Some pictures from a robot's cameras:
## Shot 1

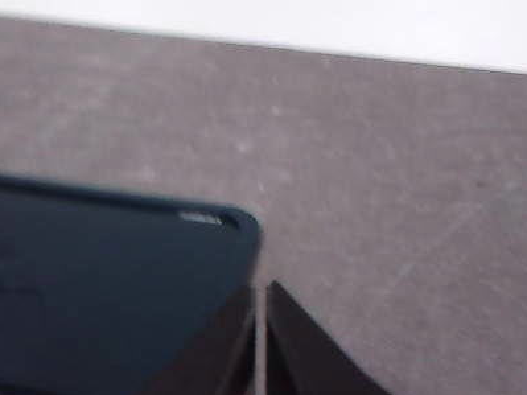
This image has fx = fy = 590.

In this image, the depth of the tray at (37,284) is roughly 33 cm.
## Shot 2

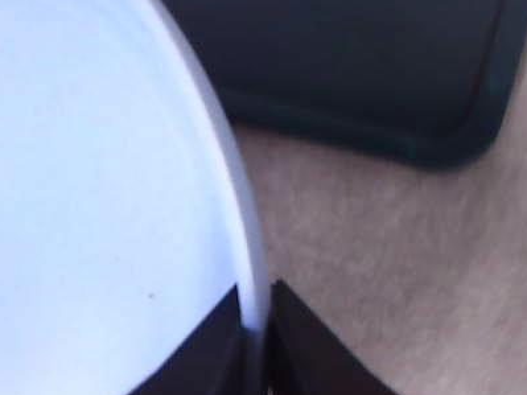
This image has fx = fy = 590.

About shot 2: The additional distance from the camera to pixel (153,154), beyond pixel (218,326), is 4 cm.
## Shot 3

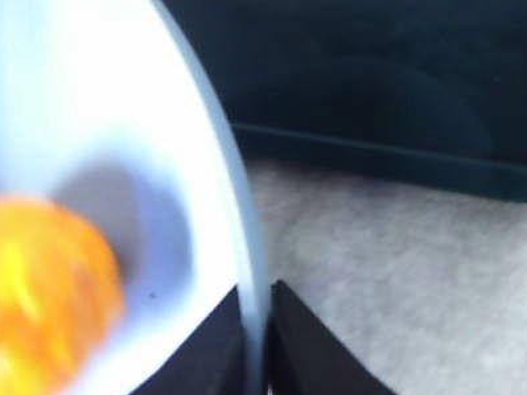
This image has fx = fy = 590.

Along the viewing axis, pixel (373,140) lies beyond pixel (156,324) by 4 cm.
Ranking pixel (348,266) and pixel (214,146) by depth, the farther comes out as pixel (348,266).
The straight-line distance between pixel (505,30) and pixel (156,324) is 13 cm.
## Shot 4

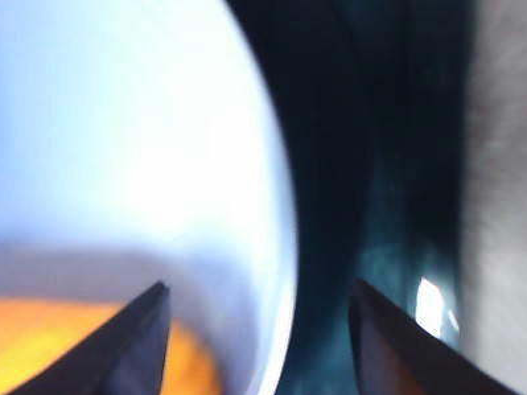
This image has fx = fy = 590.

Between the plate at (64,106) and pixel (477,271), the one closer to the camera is pixel (477,271).
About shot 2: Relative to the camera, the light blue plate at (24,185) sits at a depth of 17 cm.
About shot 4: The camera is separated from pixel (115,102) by 18 cm.
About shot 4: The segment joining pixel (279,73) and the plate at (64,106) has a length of 7 cm.
